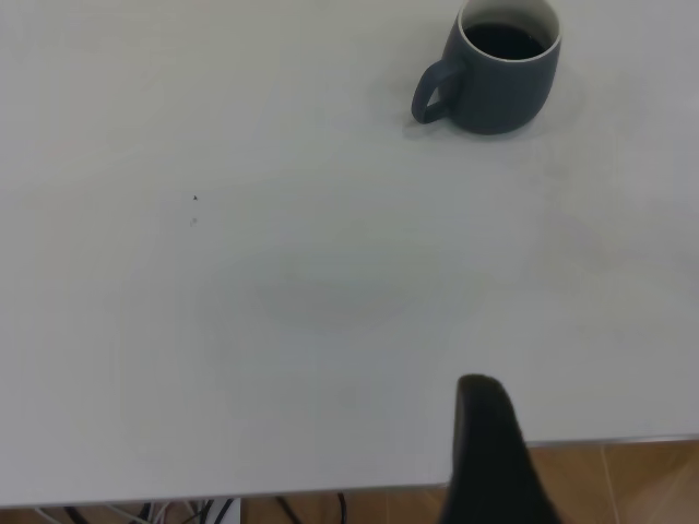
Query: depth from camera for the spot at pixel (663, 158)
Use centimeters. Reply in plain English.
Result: The estimated depth of the spot at pixel (663, 158) from the camera is 56.2 cm.
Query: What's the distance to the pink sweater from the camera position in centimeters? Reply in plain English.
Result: I can't spot any pink sweater.
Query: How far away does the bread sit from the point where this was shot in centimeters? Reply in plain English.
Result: I don't see the bread anywhere in the frame.
